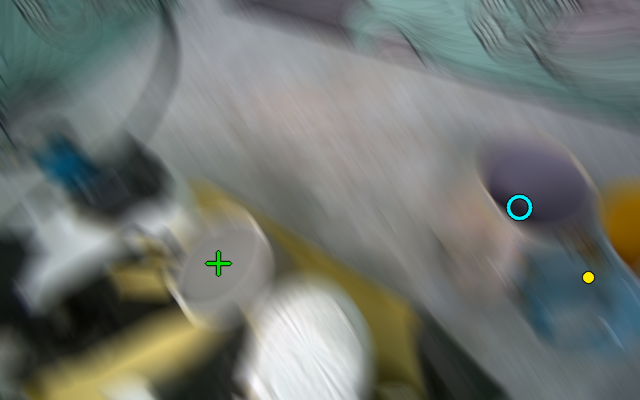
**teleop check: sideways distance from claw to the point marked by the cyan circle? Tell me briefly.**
Best guess: 8.3 inches to the right.

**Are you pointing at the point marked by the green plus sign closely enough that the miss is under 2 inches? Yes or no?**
No

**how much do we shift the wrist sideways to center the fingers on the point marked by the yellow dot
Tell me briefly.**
My estimate is 8.0 inches to the right.

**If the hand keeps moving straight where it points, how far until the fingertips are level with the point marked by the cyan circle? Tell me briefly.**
6.0 inches ahead.

